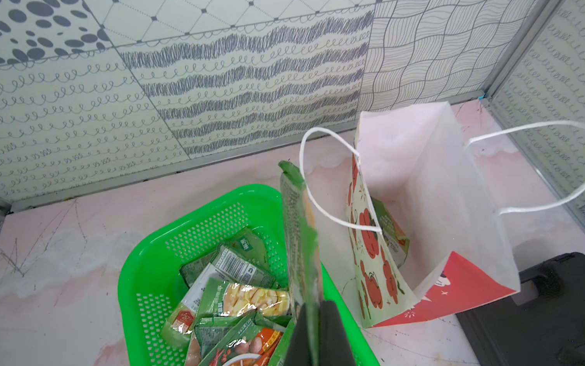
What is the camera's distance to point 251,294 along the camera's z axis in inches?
16.23

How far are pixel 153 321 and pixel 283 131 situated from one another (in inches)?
16.30

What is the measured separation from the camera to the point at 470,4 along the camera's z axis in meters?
0.45

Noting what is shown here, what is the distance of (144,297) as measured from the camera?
0.42 meters

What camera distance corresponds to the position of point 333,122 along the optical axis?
639mm

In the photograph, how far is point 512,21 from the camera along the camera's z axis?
50.8cm

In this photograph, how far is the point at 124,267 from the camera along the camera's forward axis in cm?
41.5

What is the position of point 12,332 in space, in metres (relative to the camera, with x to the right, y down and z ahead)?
(-0.451, 0.226, 0.484)

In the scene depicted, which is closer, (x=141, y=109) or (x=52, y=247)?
(x=141, y=109)

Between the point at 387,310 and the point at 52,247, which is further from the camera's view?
the point at 52,247

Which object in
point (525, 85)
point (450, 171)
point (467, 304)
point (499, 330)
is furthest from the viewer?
point (525, 85)

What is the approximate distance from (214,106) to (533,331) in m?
0.63

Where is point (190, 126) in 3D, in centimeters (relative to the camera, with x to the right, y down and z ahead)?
(-20.5, -11.0, 55.0)

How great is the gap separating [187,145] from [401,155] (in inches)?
17.71

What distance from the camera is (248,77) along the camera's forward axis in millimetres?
484

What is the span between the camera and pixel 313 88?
1.764ft

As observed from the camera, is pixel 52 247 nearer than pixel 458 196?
No

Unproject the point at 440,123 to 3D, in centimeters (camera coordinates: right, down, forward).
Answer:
(19.4, -7.3, 31.9)

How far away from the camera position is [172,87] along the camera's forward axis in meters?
0.47

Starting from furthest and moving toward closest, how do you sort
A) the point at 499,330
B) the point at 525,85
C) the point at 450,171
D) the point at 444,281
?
the point at 525,85, the point at 499,330, the point at 450,171, the point at 444,281

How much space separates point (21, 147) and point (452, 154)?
708mm

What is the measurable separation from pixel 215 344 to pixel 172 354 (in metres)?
0.07

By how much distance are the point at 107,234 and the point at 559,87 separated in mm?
984
